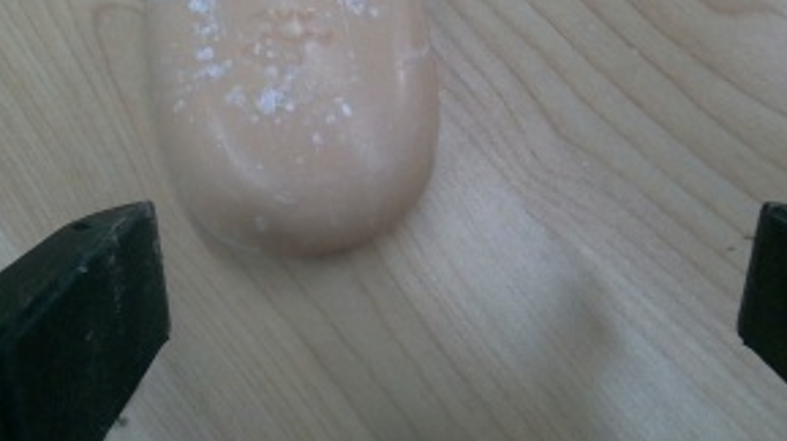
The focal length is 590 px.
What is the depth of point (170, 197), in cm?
13.1
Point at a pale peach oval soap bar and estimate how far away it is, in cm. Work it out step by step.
Position in the image: (292, 61)
Edge pixels: (152, 75), (425, 36)
Apparent size = √((425 − 152)² + (75 − 36)²) = 276 px
Physical size ≈ 5.4 cm
Depth = focal length × physical size / apparent size = 590 × 5.4 / 276 = 11.5 cm
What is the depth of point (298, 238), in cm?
11.2
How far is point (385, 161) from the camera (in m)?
0.11
